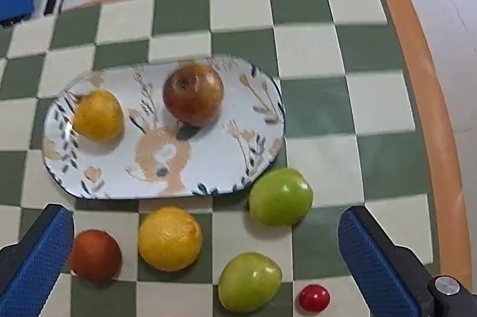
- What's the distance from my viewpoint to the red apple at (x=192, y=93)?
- approximately 356 mm
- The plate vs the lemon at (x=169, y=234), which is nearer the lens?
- the lemon
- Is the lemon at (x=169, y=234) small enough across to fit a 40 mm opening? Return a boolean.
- false
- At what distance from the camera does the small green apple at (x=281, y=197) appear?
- approximately 315 mm
